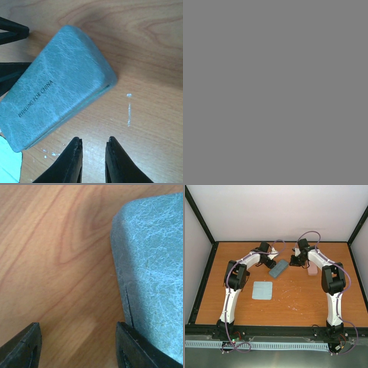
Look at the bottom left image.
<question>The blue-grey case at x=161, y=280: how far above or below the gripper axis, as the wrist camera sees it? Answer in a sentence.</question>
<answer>Nudge it 0.041 metres up.</answer>
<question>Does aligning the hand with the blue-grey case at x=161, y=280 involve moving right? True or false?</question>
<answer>true</answer>
